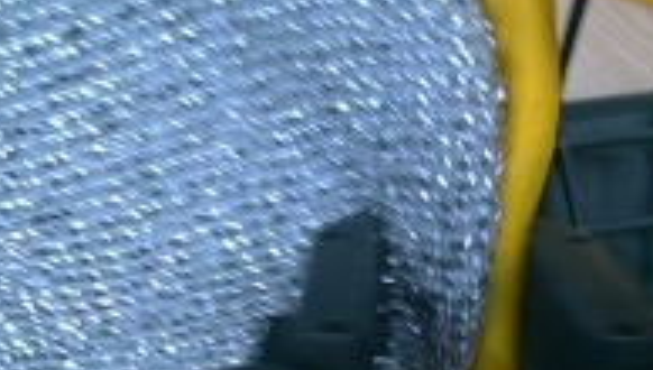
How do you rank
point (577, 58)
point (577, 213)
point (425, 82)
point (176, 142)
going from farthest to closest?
point (577, 58) > point (577, 213) > point (176, 142) > point (425, 82)

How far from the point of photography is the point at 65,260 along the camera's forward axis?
0.397 feet

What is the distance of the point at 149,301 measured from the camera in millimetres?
122

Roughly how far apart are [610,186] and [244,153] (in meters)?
0.10

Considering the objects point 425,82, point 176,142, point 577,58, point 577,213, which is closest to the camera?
point 425,82

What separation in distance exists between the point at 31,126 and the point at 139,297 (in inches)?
1.23

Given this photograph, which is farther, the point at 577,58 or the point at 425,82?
the point at 577,58

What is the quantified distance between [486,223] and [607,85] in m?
0.14

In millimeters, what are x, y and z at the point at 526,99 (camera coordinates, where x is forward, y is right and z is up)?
(92, 25, 11)

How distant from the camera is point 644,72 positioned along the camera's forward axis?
213mm

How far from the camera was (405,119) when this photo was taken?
9.6 centimetres

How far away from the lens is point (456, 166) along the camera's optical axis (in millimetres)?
93

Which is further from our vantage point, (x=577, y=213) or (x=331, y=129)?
(x=577, y=213)

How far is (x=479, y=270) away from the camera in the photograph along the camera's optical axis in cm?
9.5

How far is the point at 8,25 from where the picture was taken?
0.11 meters

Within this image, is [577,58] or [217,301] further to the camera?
[577,58]

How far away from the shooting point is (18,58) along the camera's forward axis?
0.11 meters

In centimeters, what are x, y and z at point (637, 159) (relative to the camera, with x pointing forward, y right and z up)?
(17.6, 7.7, 0.6)

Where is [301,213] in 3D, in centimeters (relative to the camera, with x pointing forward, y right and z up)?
(11.3, -0.4, -0.5)

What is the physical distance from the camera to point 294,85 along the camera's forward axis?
4.28 inches

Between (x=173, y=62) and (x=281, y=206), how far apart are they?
2.6 cm

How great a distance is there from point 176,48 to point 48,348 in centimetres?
5.6
